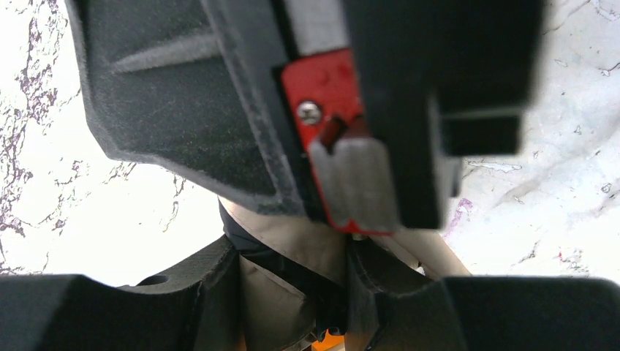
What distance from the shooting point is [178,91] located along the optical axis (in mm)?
64

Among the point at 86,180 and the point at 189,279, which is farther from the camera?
the point at 86,180

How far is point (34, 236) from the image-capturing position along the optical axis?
0.197 metres

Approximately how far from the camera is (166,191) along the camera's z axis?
0.170 metres

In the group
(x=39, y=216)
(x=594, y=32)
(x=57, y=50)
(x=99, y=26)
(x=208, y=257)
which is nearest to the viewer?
(x=99, y=26)

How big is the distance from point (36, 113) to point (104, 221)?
6.9 centimetres

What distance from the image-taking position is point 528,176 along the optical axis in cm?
13.3

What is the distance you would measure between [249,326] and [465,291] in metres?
0.086

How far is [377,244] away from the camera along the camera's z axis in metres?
0.101

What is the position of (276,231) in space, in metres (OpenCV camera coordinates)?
(-0.011, 0.015, 0.092)

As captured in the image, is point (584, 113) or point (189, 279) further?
point (584, 113)

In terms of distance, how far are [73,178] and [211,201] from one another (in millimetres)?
87

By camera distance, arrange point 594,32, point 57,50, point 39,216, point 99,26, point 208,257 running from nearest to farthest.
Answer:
point 99,26 < point 208,257 < point 594,32 < point 57,50 < point 39,216

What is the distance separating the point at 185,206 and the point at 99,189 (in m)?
0.054

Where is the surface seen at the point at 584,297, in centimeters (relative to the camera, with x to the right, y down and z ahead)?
(2.8, 1.2, 3.3)

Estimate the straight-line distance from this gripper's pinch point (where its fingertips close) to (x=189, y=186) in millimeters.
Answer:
62

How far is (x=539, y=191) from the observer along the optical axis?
0.438ft

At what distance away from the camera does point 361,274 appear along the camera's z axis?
0.077m

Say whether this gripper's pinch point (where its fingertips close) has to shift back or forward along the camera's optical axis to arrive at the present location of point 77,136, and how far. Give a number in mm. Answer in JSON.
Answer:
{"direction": "forward", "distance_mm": 24}

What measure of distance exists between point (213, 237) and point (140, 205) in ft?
0.151

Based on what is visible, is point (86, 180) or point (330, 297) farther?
point (86, 180)

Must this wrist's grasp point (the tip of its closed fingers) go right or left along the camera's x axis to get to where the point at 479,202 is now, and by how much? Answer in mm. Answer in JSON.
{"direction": "right", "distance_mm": 81}

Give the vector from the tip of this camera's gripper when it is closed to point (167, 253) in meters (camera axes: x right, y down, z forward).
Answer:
(-0.076, 0.024, 0.030)

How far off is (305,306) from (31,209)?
0.196m

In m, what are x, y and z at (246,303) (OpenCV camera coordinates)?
(-0.021, 0.040, 0.102)

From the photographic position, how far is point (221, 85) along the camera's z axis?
2.28 inches

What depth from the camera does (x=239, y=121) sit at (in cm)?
6.0
